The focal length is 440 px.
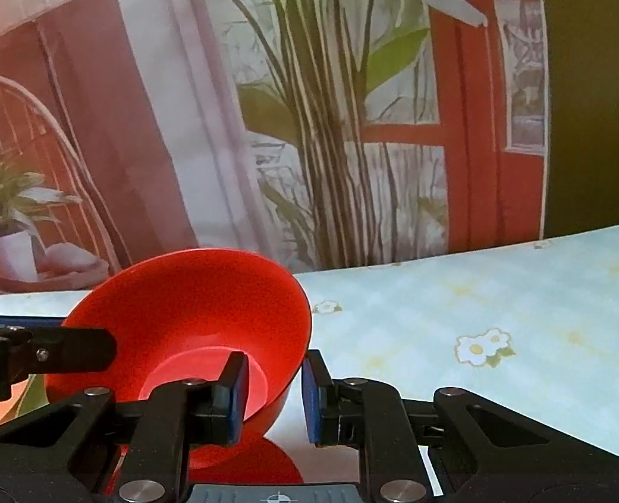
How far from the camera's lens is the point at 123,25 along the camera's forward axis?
14.63 inches

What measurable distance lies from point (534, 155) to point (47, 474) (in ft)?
1.468

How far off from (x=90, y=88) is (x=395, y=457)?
0.476 metres

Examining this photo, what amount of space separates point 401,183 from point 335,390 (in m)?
0.348

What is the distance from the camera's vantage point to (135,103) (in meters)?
0.422

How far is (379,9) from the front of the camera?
13.39 inches

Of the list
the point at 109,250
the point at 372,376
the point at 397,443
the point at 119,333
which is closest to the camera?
the point at 397,443

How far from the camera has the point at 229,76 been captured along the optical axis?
40.0cm

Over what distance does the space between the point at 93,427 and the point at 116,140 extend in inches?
17.57

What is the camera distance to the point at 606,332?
0.945ft

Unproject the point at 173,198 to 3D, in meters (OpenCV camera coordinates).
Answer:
(-0.153, -0.060, 0.488)

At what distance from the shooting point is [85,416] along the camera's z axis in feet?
0.235

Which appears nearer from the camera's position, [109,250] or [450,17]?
[450,17]

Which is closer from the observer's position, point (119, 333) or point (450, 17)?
point (119, 333)

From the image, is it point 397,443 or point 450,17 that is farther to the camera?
point 450,17

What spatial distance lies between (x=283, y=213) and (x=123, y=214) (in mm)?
201

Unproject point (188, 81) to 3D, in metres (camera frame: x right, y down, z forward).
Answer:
(-0.116, -0.168, 0.405)

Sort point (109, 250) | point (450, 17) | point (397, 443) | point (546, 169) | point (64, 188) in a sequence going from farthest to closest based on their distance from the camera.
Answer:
point (109, 250) → point (64, 188) → point (546, 169) → point (450, 17) → point (397, 443)

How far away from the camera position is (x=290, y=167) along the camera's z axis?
44.2 centimetres

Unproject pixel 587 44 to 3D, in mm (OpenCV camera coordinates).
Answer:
(271, -197, 331)

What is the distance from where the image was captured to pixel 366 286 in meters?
0.404

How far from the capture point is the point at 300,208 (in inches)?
18.46

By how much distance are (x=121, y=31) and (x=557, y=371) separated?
48.3 centimetres
